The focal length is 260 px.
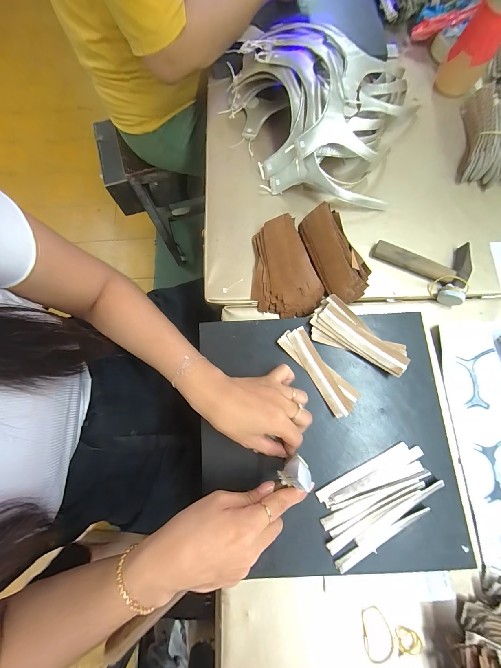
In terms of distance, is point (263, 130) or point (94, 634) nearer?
point (94, 634)

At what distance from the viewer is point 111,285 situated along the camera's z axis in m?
0.322

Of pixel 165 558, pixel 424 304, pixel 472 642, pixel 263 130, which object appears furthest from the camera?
pixel 263 130

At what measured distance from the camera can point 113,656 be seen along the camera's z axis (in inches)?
9.54

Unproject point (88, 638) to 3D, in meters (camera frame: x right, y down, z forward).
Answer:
(-0.143, 0.269, 0.234)

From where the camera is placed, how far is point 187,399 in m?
0.286

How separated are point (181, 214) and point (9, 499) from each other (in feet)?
3.664

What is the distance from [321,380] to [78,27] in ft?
2.329

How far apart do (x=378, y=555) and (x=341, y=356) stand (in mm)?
227

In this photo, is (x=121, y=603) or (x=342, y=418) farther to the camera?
(x=342, y=418)

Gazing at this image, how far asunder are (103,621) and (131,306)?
0.297 meters

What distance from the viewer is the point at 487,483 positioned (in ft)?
1.081

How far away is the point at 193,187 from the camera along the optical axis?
772mm

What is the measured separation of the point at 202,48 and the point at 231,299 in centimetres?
43.0

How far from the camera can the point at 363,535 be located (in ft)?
0.990

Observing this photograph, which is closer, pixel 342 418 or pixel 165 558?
pixel 165 558

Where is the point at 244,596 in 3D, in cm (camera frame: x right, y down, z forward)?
(-0.8, 31.3, 31.6)

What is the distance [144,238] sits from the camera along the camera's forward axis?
1.216m

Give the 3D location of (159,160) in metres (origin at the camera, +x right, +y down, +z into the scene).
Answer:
(-0.235, -0.446, 0.681)

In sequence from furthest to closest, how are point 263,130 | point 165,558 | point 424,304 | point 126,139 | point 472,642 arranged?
point 126,139 → point 263,130 → point 424,304 → point 472,642 → point 165,558

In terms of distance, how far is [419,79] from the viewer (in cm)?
48.4

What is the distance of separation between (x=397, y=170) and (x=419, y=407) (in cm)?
36.6

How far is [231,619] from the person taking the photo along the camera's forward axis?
308 millimetres
